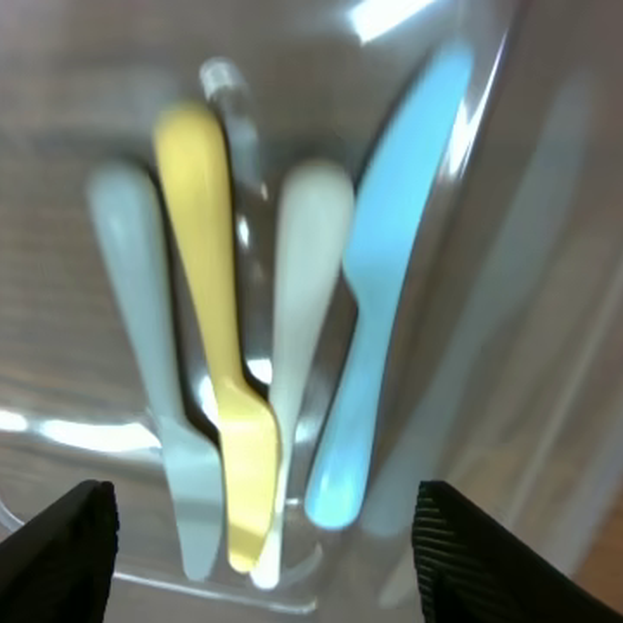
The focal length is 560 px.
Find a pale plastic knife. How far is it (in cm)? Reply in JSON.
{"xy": [407, 156], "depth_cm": 17.6}
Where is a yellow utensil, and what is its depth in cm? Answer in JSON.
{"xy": [192, 161], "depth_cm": 16.4}
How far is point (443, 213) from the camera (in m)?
0.19
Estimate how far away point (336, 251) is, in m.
0.18
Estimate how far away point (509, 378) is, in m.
0.21
